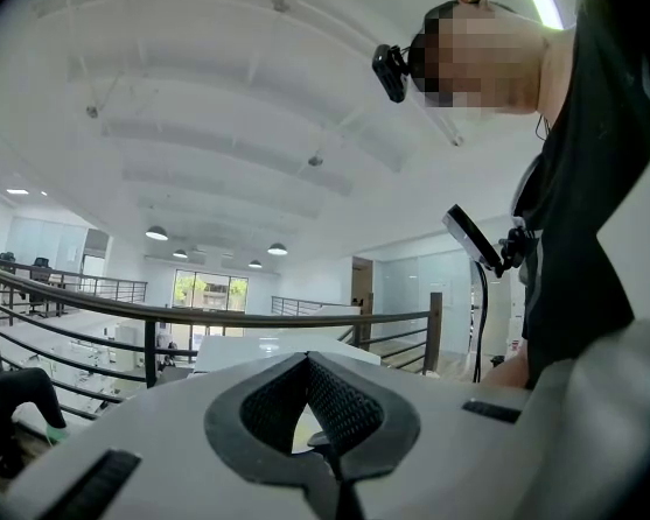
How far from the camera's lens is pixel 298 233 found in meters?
5.075

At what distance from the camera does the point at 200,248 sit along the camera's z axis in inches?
173.98

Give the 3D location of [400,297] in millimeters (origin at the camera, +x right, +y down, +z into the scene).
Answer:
(1836, 904, 4099)

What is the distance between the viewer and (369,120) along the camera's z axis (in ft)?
6.245

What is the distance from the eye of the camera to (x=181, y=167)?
8.082 feet

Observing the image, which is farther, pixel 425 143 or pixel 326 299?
pixel 326 299

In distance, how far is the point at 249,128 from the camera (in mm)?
2066

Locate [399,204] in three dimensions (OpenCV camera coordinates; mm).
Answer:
(1168, -858, 2623)

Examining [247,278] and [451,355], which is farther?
[247,278]

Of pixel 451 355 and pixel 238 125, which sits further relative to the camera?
pixel 451 355

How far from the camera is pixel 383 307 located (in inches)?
173.86

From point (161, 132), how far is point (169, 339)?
4.931 meters

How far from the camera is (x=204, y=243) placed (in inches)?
179.06

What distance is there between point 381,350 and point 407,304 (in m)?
1.251

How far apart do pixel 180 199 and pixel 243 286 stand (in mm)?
3024

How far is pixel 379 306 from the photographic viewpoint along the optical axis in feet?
14.467

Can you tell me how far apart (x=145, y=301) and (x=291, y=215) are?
4.685 m
